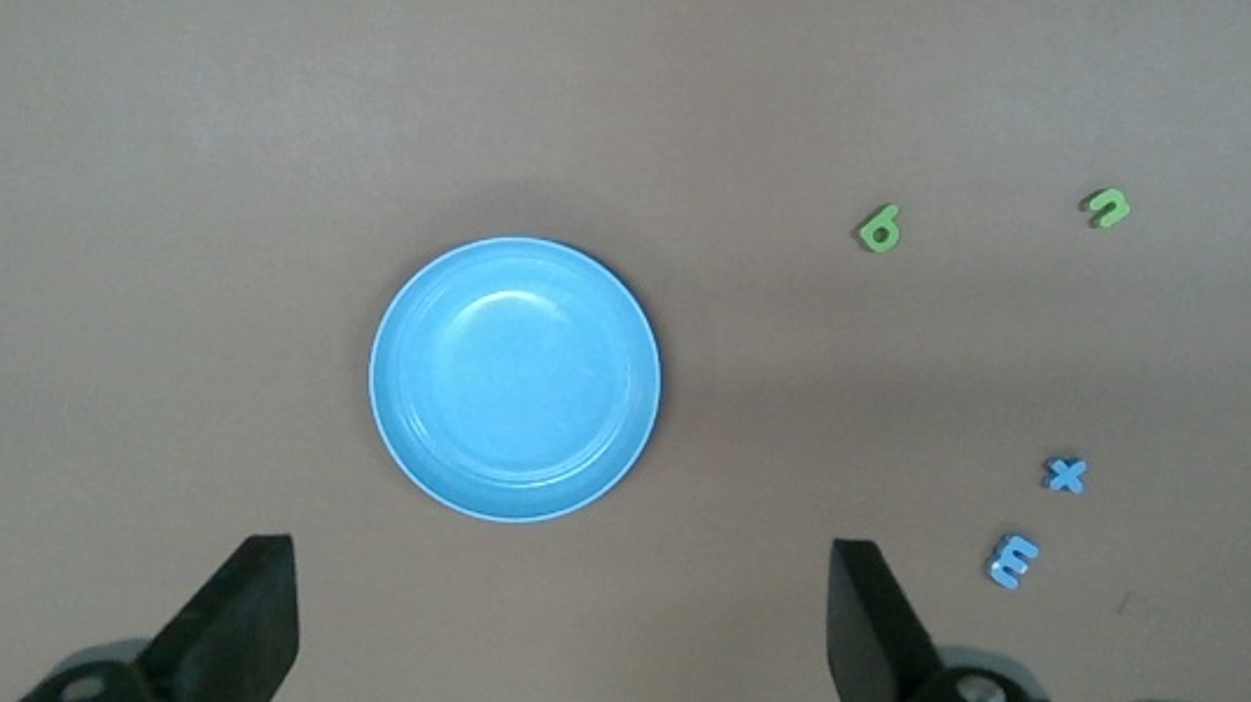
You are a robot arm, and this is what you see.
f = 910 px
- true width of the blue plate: 20cm
